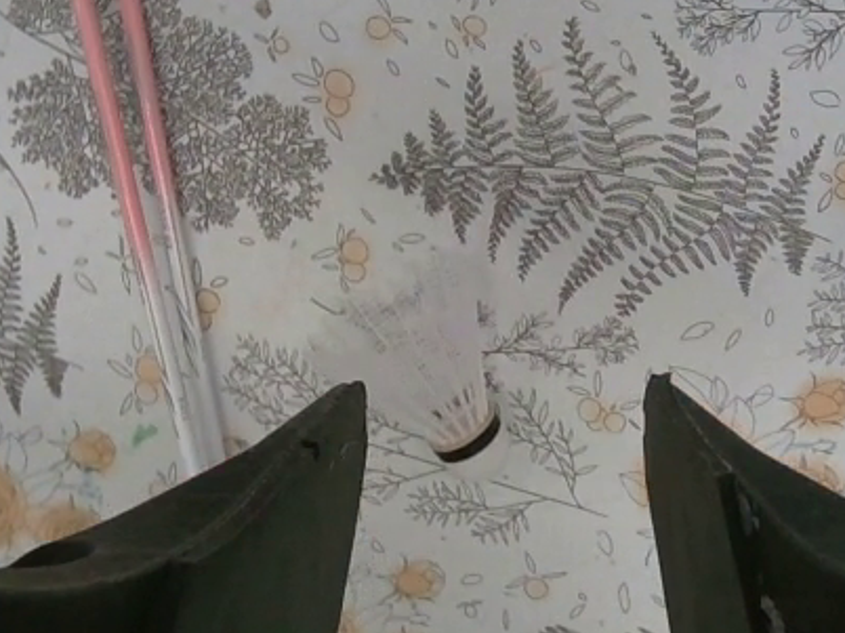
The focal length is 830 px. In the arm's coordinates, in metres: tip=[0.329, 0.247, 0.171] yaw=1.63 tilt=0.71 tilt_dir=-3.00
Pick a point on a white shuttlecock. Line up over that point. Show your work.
White shuttlecock: pixel (406, 335)
Where the gripper would land: (541, 280)
Gap right in the image: about -0.050 m
Gap up in the image: about -0.021 m
Image right, in the arm's axes = (cos(yaw), sin(yaw)) = (cos(1.63), sin(1.63)) = (-0.059, 0.998)
Image up, in the arm's axes = (-sin(yaw), cos(yaw)) = (-0.998, -0.059)
Move = gap right * image right + gap up * image up = -0.050 * (-0.059, 0.998) + (-0.021) * (-0.998, -0.059) = (0.024, -0.049) m
New position = tip + move = (0.329, 0.247) + (0.024, -0.049) = (0.353, 0.198) m
Distance to move = sqrt(0.024^2 + (-0.049)^2) = 0.055 m
Lined up to begin with (within 0.02 m)? 0.055 >= 0.02, so no
